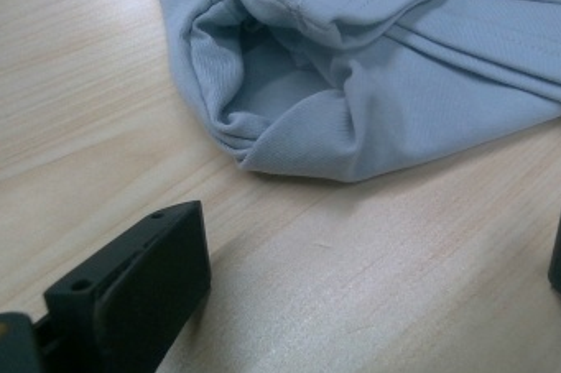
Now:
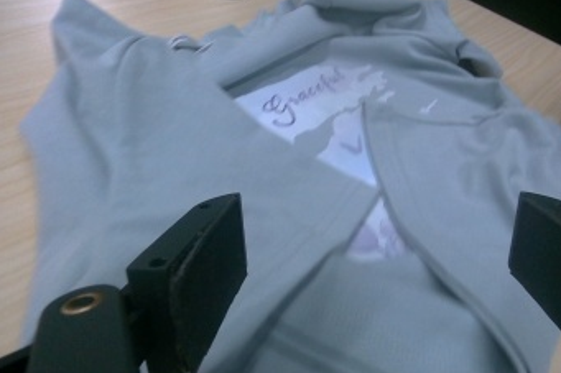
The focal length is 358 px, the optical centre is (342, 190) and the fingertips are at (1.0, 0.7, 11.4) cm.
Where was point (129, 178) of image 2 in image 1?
out of view
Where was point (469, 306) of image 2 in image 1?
out of view
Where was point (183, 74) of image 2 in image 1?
out of view
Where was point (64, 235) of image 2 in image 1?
[188, 0]
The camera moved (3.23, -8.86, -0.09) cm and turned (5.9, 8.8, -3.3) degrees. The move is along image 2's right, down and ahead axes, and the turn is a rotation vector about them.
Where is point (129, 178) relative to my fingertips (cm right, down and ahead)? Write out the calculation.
Same point in image 1: out of view, so can't triangulate
Estimated depth ≈ 17.1 cm
Right of the camera = (x - centre x) · depth / focal length = (129 - 342) · 17.1 / 358 = -10.2 cm
Down from the camera = (y - centre y) · depth / focal length = (178 - 190) · 17.1 / 358 = -0.6 cm
From the fingertips = (right, down, depth) - fingertips = (-10.2, -0.6, 17.1) - (1.0, 0.7, 11.4) = (-11.2, -1.3, 5.7) cm
Is that point where the fingertips would close? no
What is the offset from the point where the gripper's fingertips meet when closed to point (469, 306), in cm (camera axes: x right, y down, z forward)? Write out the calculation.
Same point in image 1: out of view, so can't triangulate
Estimated depth ≈ 14.2 cm
Right of the camera = (x - centre x) · depth / focal length = (469 - 342) · 14.2 / 358 = 5.0 cm
Down from the camera = (y - centre y) · depth / focal length = (306 - 190) · 14.2 / 358 = 4.6 cm
From the fingertips = (right, down, depth) - fingertips = (5.0, 4.6, 14.2) - (1.0, 0.7, 11.4) = (4.0, 3.9, 2.8) cm
Is that point where the fingertips would close? no
